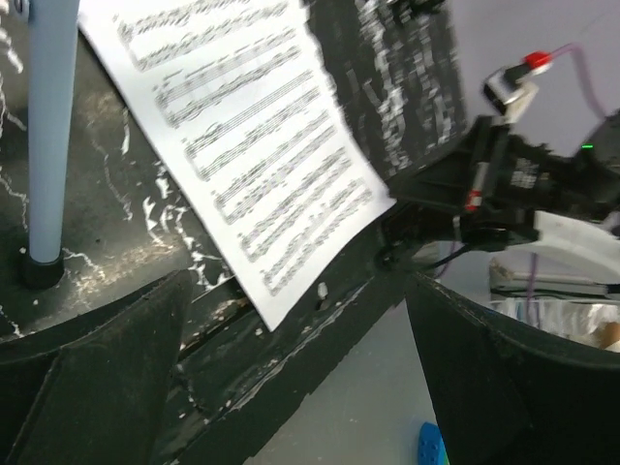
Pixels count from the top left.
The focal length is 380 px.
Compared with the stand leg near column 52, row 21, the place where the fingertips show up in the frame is lower.
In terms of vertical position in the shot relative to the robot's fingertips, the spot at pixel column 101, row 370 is further down.
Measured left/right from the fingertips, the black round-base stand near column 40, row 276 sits 5.5 inches left.
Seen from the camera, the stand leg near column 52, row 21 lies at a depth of 4.4 inches.
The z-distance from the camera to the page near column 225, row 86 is 12.2 inches.
